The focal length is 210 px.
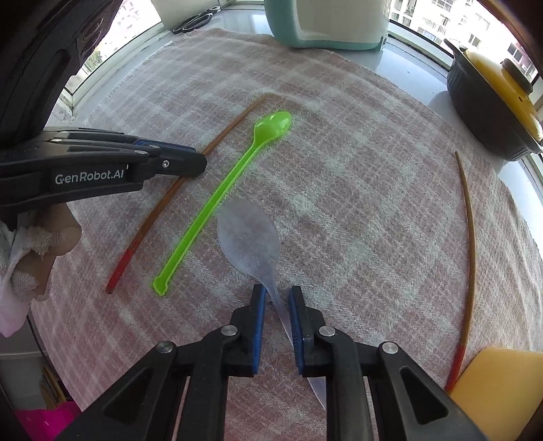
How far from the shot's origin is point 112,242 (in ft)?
0.483

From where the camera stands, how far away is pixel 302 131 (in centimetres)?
14.8

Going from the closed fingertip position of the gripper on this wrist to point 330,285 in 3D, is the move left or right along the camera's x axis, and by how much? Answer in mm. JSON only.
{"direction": "right", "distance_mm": 34}

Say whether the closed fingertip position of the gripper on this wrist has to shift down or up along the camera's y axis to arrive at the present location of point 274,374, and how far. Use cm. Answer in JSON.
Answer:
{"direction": "down", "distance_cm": 5.5}

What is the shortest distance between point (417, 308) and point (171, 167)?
191 mm

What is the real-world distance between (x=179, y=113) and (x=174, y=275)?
0.157 meters

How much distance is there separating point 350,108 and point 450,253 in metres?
0.147

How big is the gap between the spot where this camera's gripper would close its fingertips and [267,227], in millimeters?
43

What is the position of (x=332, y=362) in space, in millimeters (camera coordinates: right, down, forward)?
(20, 43, 60)

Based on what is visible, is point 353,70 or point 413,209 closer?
point 413,209

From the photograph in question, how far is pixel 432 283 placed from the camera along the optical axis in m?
0.116

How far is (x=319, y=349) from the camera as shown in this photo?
6.9cm

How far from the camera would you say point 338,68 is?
0.534ft

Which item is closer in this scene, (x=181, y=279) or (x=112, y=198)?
(x=181, y=279)

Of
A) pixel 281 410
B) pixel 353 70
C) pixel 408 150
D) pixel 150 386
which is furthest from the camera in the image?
pixel 353 70

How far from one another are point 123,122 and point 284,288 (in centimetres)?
26.5

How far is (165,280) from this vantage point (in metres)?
0.134

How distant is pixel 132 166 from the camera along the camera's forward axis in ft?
0.244

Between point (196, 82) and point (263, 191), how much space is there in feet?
0.547

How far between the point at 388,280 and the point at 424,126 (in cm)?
15.4

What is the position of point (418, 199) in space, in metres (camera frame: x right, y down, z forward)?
(0.111, -0.028, 0.129)

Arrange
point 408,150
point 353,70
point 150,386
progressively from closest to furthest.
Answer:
1. point 150,386
2. point 408,150
3. point 353,70

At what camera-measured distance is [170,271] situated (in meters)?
0.136

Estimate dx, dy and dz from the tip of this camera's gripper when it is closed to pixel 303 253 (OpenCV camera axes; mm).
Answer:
(18, -26, 1)

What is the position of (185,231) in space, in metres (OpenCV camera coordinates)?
(-0.063, -0.003, 0.141)

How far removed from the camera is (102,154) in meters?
0.057

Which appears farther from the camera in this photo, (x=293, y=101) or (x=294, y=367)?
(x=293, y=101)
